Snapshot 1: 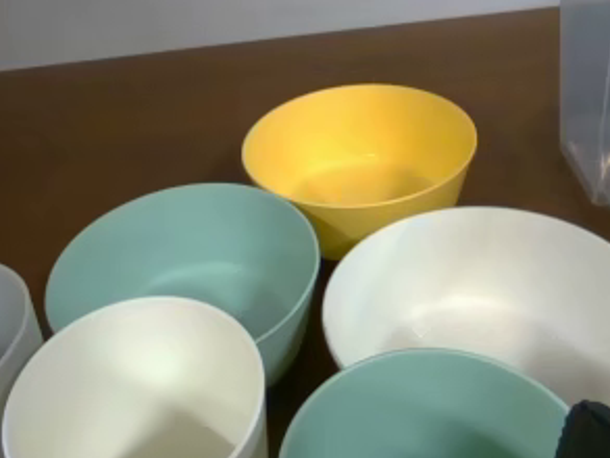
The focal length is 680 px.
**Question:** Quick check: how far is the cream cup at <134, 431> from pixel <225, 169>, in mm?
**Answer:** around 230 mm

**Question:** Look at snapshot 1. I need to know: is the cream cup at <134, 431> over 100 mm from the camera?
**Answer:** yes

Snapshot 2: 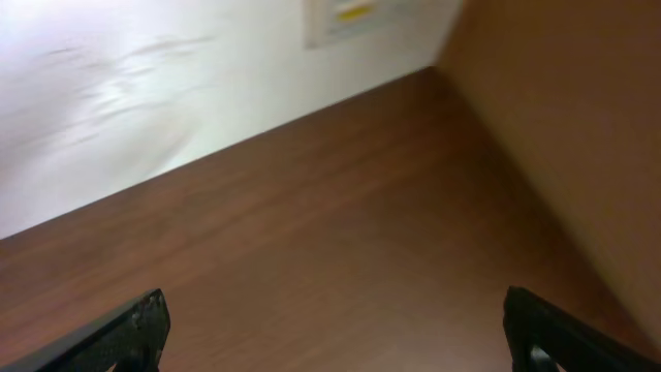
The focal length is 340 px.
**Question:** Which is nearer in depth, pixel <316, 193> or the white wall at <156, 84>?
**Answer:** the white wall at <156, 84>

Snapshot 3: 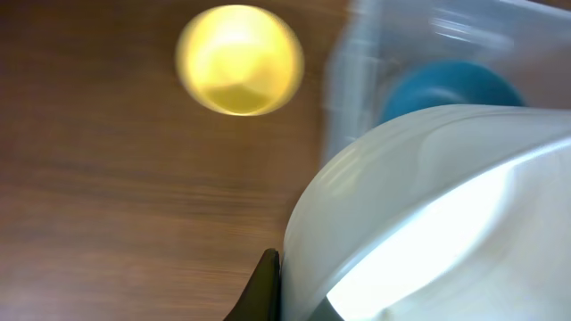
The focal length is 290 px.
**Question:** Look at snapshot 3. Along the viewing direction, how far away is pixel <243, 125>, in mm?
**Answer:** around 345 mm

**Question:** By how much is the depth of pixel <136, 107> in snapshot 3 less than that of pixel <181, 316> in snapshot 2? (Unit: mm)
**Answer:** 55 mm

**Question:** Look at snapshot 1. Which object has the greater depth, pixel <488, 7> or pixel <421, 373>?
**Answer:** pixel <488, 7>

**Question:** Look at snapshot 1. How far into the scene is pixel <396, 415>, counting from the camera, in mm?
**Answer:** around 203 mm

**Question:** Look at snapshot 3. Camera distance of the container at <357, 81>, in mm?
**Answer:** around 374 mm

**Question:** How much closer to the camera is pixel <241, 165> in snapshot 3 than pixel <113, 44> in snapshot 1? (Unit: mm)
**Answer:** 256 mm

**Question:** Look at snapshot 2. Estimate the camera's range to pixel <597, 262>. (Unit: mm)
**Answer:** around 435 mm

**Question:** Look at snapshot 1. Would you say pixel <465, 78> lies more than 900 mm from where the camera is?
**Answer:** no

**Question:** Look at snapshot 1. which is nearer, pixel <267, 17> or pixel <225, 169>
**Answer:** pixel <225, 169>

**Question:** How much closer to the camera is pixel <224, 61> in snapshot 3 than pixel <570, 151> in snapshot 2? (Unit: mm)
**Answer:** 72 mm

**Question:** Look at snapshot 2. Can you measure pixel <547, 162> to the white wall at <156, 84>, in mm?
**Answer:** around 484 mm

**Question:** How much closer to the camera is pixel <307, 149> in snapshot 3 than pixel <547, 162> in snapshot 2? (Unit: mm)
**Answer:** 92 mm

